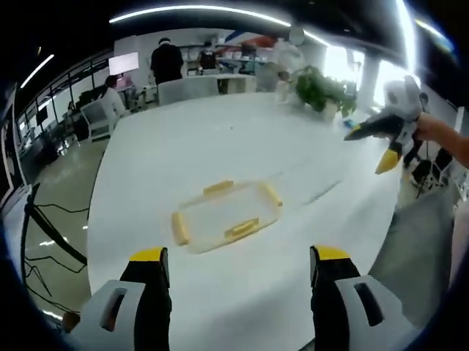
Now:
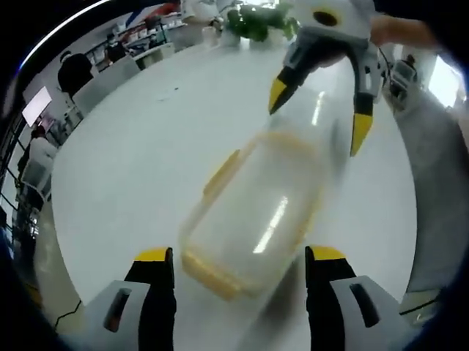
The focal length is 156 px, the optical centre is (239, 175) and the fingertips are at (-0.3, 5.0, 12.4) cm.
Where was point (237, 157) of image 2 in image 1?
[232, 186]
